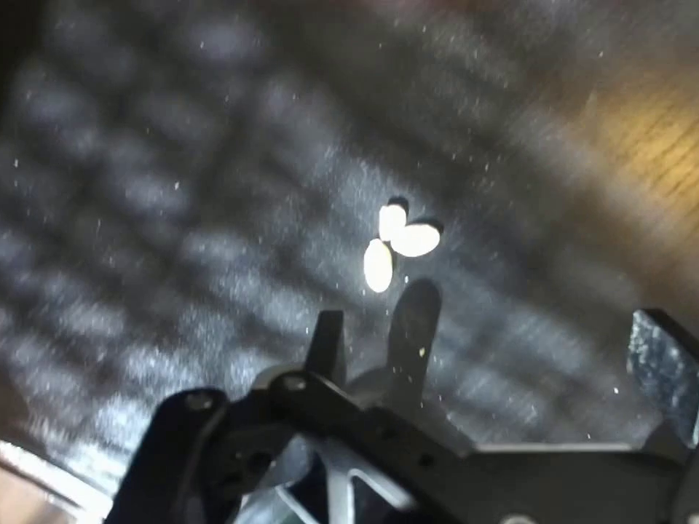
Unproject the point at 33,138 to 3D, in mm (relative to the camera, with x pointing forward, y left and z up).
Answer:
(274, 153, 60)

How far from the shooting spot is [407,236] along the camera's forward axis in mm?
250

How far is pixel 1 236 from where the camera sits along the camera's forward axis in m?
0.286

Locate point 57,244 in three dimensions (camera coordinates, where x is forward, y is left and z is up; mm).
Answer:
(281, 146, 9)

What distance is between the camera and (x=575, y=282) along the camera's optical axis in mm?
241

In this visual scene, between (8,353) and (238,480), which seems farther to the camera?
(8,353)

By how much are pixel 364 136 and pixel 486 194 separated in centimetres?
6.2

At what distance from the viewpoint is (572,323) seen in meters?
0.245

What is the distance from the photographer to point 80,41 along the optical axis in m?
0.261

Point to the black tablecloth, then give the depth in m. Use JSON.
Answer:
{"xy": [249, 291], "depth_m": 0.268}

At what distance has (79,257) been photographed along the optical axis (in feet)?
0.919

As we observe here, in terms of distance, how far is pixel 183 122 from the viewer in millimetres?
259

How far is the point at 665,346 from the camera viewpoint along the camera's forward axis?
0.135m

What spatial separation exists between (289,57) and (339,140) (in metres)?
0.043

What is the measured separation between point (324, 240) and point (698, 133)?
0.174 m

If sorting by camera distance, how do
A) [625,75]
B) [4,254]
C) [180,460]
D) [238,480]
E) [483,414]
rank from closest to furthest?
[180,460], [238,480], [625,75], [483,414], [4,254]

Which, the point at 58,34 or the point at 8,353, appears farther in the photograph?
the point at 8,353

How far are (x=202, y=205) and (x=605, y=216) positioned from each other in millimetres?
189
